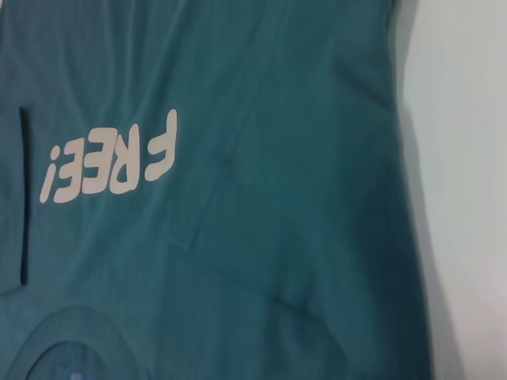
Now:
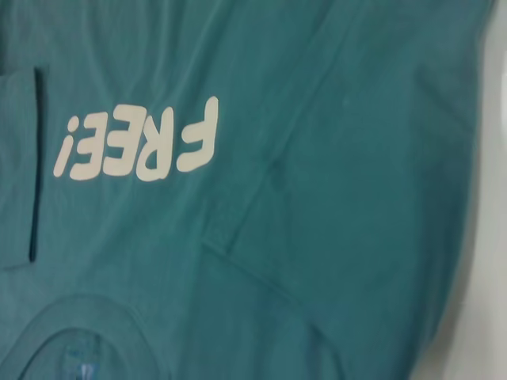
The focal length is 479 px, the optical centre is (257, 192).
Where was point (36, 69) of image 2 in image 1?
[22, 109]
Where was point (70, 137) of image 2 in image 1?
[52, 165]
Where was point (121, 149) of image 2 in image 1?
[96, 168]
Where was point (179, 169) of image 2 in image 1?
[147, 178]
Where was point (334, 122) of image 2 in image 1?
[274, 115]
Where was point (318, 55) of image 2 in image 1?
[257, 58]
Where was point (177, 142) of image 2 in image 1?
[143, 155]
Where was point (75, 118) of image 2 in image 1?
[57, 147]
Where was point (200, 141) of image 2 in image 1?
[164, 151]
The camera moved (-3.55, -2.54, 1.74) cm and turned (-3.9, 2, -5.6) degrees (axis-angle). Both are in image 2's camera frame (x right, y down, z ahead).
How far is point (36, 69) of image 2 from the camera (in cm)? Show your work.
Same point in image 1: (22, 109)
Lens distortion: small
With the camera's turn undone = (22, 109) rotated by (3.9, -2, 5.6) degrees = (8, 49)
Parallax in x = 8 - 36 = -28 px
Pixels from centre = 8 - 257 = -249 px
Depth = (focal length * move right - pixels from centre * move ahead) / parallax = (479 * (-3.55) - (-249) * 1.74) / (-28) = (-1700.45 - (-433.26)) / (-28) = -1267.19 / (-28) = 45.3 cm
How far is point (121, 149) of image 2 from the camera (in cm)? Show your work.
Same point in image 1: (96, 168)
Lens distortion: small
With the camera's turn undone = (96, 168) rotated by (3.9, -2, 5.6) degrees = (81, 118)
Parallax in x = 81 - 121 = -40 px
Pixels from centre = 81 - 257 = -176 px
Depth = (focal length * move right - pixels from centre * move ahead) / parallax = (479 * (-3.55) - (-176) * 1.74) / (-40) = (-1700.45 - (-306.24)) / (-40) = -1394.21 / (-40) = 34.9 cm
